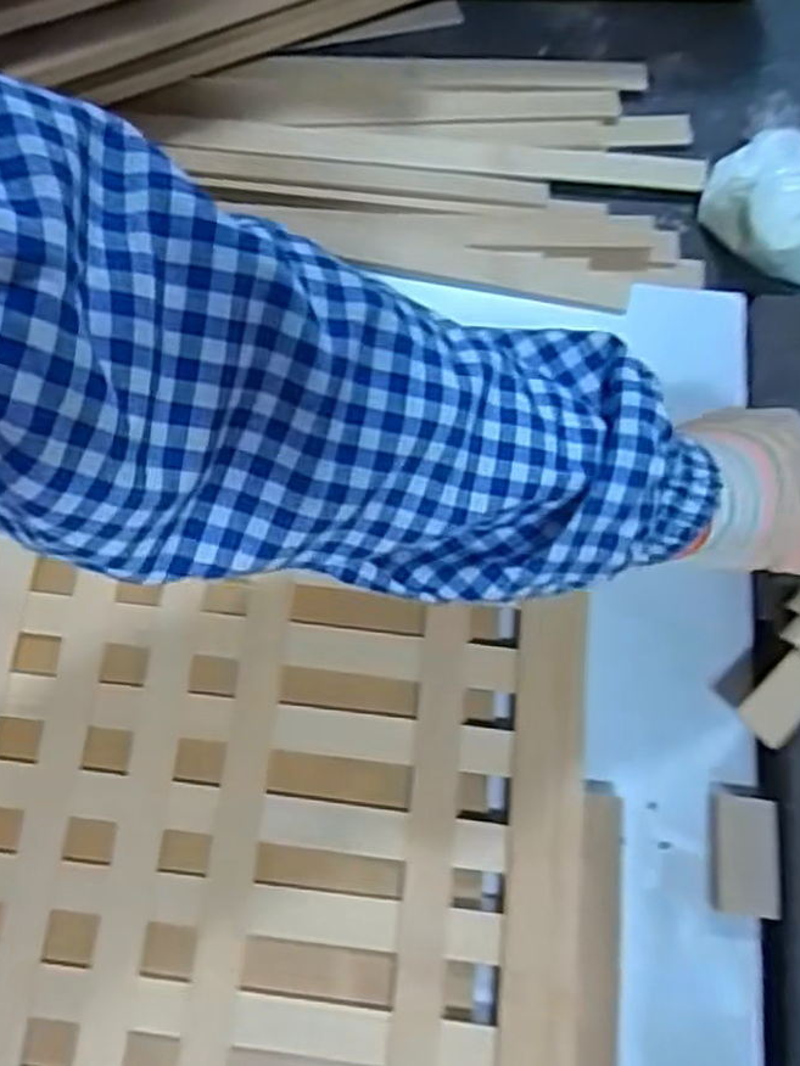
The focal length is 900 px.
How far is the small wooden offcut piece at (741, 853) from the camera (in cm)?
41.3
